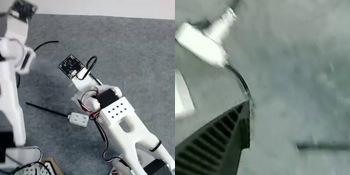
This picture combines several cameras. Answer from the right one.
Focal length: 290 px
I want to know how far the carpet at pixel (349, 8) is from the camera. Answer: The z-distance from the camera to the carpet at pixel (349, 8) is 0.285 meters.
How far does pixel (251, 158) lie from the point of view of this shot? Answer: From the lens, pixel (251, 158) is about 0.310 meters away.
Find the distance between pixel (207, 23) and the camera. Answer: By my estimate, pixel (207, 23) is 0.323 meters from the camera.
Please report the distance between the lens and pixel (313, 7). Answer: Seen from the camera, pixel (313, 7) lies at a depth of 0.293 meters.
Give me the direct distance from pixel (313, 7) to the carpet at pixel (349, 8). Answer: From pixel (313, 7) to the carpet at pixel (349, 8) it is 0.036 meters.
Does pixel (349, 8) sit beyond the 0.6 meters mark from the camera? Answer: No
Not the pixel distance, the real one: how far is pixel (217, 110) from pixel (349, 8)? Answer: Pixel (217, 110) and pixel (349, 8) sit about 0.171 meters from each other.
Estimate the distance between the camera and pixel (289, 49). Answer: Pixel (289, 49) has a depth from the camera of 0.299 meters.
